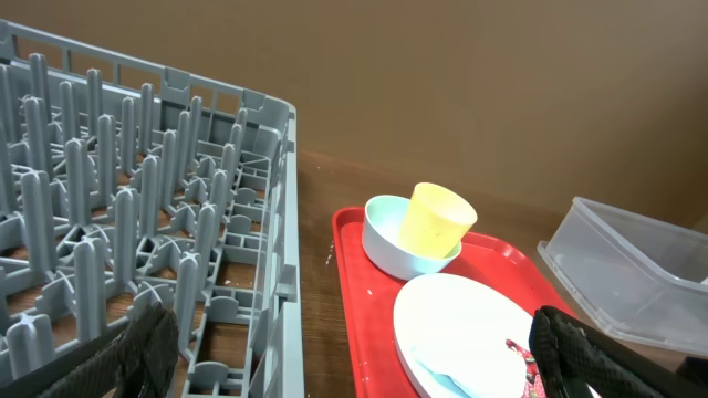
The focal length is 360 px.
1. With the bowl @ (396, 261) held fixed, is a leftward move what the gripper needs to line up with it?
No.
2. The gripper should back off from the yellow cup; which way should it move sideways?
Left.
